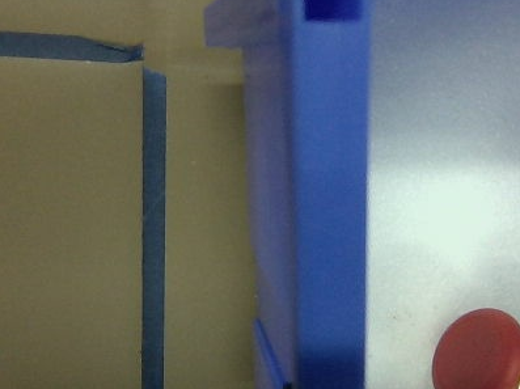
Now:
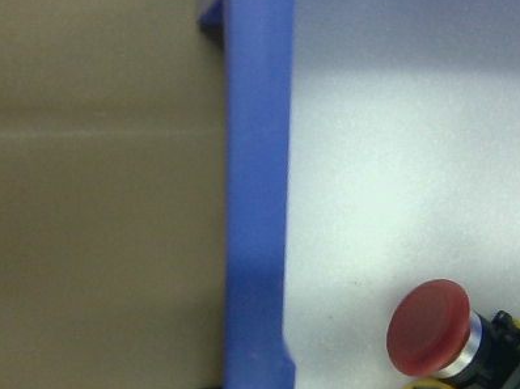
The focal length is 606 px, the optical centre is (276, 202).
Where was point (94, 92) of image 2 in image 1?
out of view
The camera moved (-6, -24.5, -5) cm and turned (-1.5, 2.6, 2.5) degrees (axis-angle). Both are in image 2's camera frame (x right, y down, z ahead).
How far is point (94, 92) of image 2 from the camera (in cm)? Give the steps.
Same point in image 1: out of view, so can't triangulate
Estimated depth: about 20.6 cm
